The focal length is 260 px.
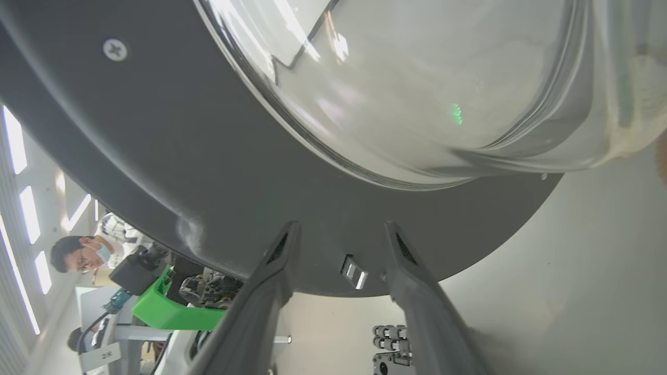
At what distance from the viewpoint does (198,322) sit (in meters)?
0.22

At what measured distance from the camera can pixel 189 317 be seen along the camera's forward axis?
0.704 ft
